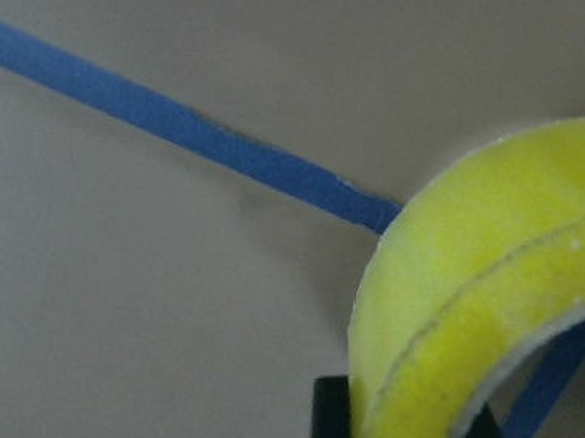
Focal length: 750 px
The camera sees point (248, 214) at a depth of 0.192 m.
The camera's distance to point (79, 308) is greater than its distance to point (447, 195) by 0.044 m.
Between point (424, 382) and point (269, 161), the one closer to the camera is point (424, 382).
